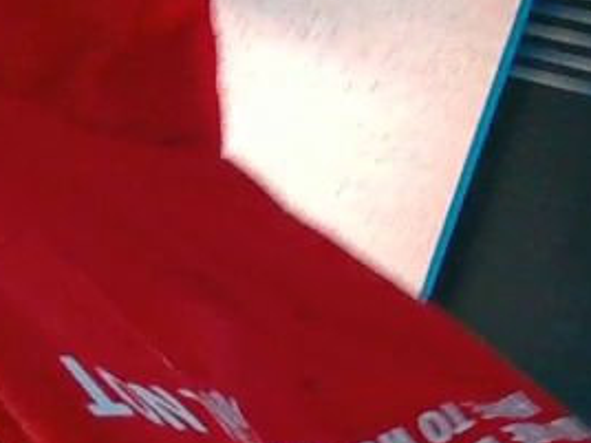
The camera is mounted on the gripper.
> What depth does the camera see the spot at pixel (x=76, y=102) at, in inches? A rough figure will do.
I'd estimate 11 inches.
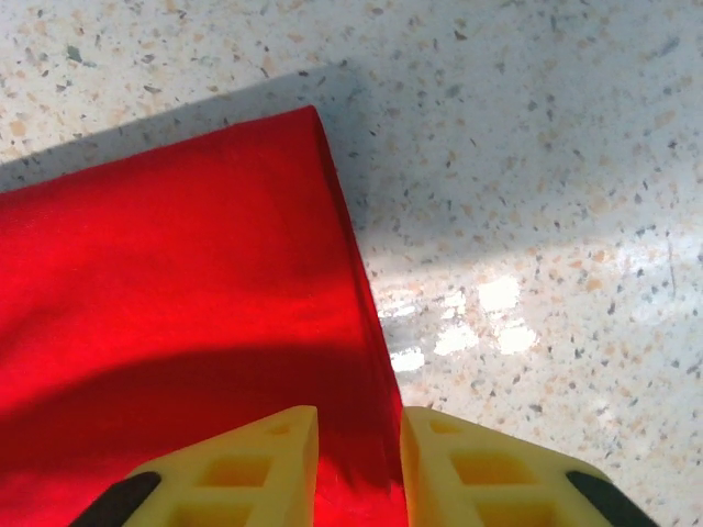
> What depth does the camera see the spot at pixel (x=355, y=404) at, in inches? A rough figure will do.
I'd estimate 5 inches.
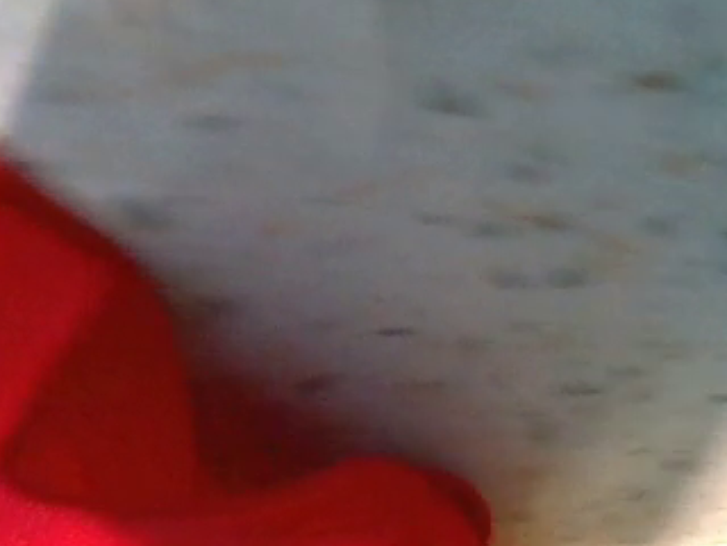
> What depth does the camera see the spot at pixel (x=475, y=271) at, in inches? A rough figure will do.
I'd estimate 3 inches.
